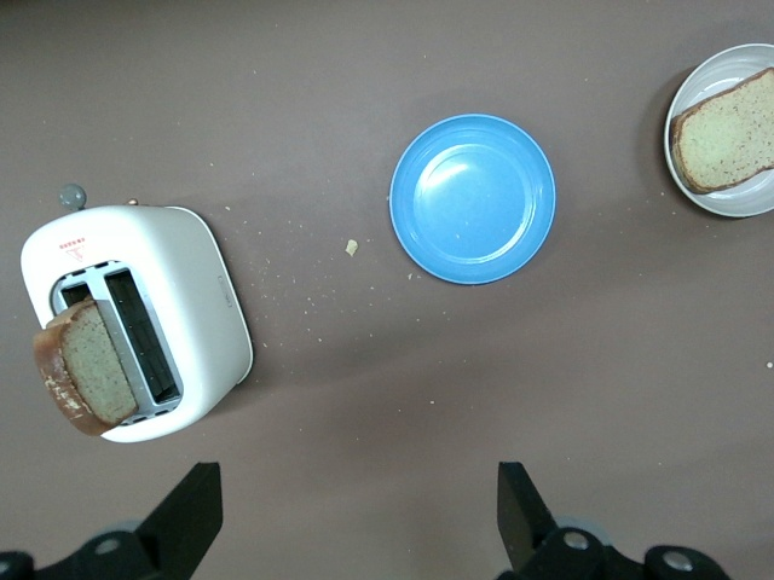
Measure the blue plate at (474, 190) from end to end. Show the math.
Physical span ≈ 20.0 cm
Edge pixels: (472, 114), (472, 283)
Span in pixels = 283 - 114 = 169 px
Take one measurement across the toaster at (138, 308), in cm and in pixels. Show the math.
Physical span ≈ 21.5 cm
Edge pixels: (97, 206), (185, 425)
Span in pixels = sqrt((185 - 97)^2 + (425 - 206)^2) = 236 px
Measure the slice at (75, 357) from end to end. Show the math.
Physical span ≈ 10.3 cm
Edge pixels: (59, 315), (105, 430)
Span in pixels = sqrt((105 - 59)^2 + (430 - 315)^2) = 124 px
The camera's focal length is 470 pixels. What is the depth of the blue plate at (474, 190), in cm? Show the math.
Distance = focal length * physical span / span in pixels = 470 * 20.0 / 169 = 55.6 cm
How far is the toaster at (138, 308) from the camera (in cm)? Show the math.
Distance = focal length * physical span / span in pixels = 470 * 21.5 / 236 = 42.8 cm
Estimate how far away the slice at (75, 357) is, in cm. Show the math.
Distance = focal length * physical span / span in pixels = 470 * 10.3 / 124 = 39.0 cm
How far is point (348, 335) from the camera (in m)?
0.597
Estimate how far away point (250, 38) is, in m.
0.544
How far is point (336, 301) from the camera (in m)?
0.590
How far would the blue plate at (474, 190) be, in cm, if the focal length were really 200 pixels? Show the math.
Distance = focal length * physical span / span in pixels = 200 * 20.0 / 169 = 23.7 cm
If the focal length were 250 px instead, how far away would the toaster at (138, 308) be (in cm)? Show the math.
Distance = focal length * physical span / span in pixels = 250 * 21.5 / 236 = 22.8 cm
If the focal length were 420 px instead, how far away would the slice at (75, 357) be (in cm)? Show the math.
Distance = focal length * physical span / span in pixels = 420 * 10.3 / 124 = 34.9 cm
